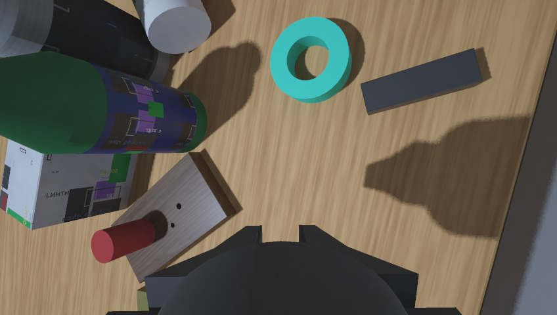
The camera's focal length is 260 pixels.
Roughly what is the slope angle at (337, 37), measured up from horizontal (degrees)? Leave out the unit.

0

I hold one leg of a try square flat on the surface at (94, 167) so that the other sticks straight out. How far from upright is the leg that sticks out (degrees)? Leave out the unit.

90

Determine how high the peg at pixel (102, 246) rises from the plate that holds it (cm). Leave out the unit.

4

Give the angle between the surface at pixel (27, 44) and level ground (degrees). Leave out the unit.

90

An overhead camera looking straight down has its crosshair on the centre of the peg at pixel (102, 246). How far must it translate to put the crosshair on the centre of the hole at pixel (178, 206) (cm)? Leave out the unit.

5

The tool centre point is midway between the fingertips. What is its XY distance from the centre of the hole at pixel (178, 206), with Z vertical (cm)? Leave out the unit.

13

